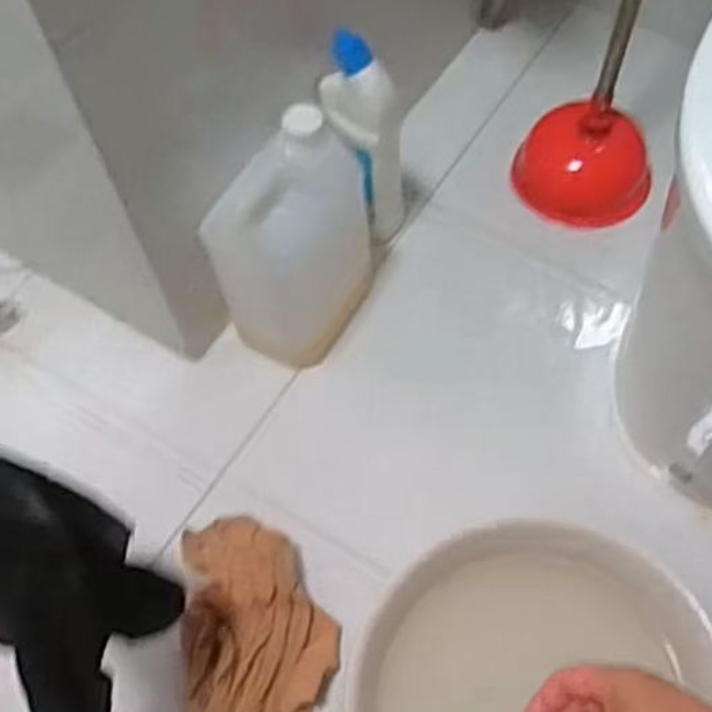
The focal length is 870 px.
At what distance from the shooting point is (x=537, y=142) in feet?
3.464

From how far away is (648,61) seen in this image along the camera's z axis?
3.223 ft

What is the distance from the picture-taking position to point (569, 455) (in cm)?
89.5

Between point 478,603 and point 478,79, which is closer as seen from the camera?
point 478,603

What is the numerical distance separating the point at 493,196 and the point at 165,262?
385 mm

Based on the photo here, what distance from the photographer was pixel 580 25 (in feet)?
3.734

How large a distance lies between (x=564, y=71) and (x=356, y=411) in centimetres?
51.8

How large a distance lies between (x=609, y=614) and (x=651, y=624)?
0.036m

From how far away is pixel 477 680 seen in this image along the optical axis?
2.337ft

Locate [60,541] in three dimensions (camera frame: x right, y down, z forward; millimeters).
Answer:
(-182, 117, 546)

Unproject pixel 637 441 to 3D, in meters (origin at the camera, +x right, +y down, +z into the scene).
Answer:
(0.292, 0.090, 0.870)

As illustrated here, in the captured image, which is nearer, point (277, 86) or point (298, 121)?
point (298, 121)

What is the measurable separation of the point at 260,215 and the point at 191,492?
279 mm

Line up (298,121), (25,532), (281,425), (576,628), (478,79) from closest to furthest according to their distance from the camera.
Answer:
(25,532) → (576,628) → (298,121) → (281,425) → (478,79)

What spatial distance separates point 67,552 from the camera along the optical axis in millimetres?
548

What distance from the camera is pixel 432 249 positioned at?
1.008 m

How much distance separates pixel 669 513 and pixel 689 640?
0.187m

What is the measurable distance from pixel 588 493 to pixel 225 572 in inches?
14.96

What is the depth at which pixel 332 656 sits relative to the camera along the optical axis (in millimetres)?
773

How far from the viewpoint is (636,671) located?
416 millimetres

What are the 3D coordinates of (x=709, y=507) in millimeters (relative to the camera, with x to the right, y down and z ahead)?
(337, 144, 785)

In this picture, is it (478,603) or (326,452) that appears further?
(326,452)

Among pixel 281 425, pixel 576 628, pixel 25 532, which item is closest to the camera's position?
pixel 25 532
